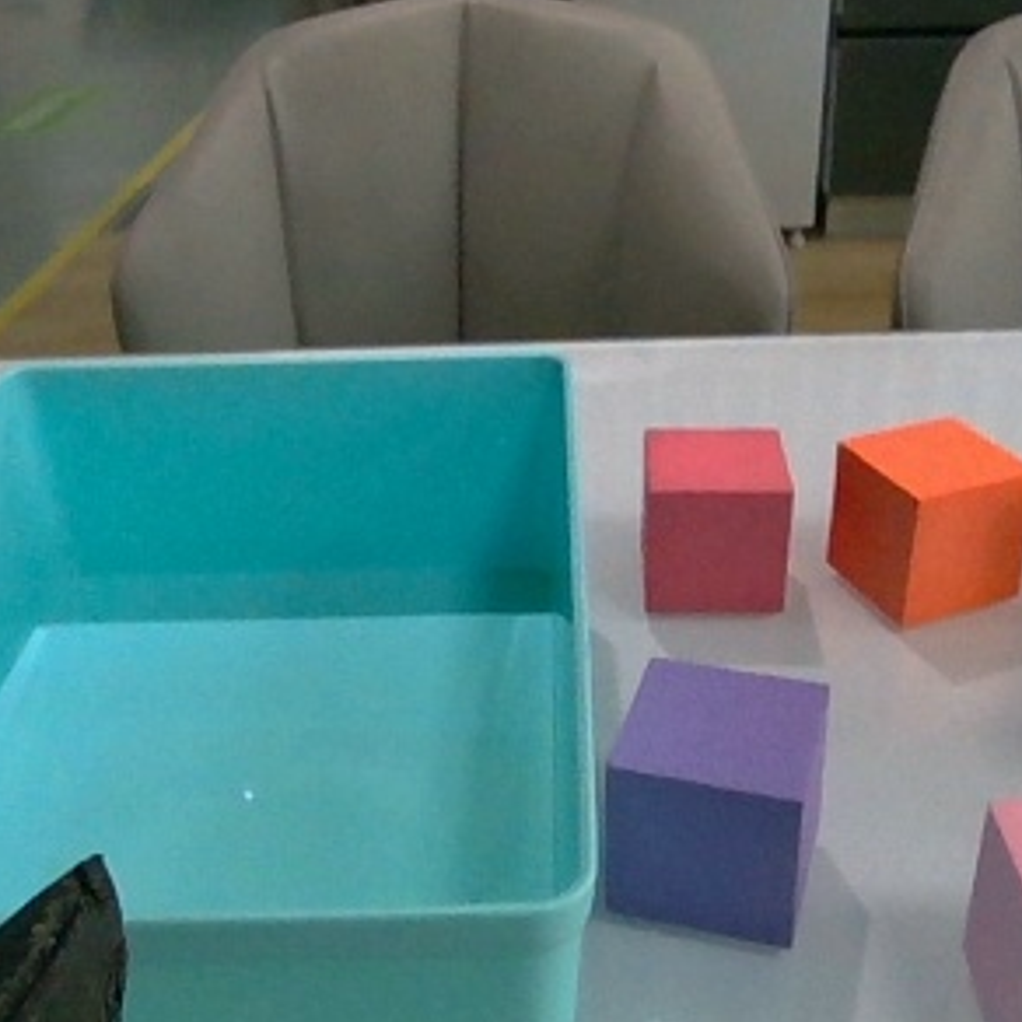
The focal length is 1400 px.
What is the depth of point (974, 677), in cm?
54.8
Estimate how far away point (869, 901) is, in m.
0.444
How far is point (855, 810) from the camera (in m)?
0.481
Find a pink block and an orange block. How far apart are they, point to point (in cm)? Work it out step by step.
Pink block: pixel (719, 481), depth ~ 56.2 cm
Orange block: pixel (929, 498), depth ~ 54.4 cm
Difference across the image ~ 8.0 cm
Depth difference = 56.2 - 54.4 = 1.8 cm
Total distance = sqrt(difference across the image**2 + depth difference**2) = sqrt(8.0**2 + 1.8**2) = 8.2 cm
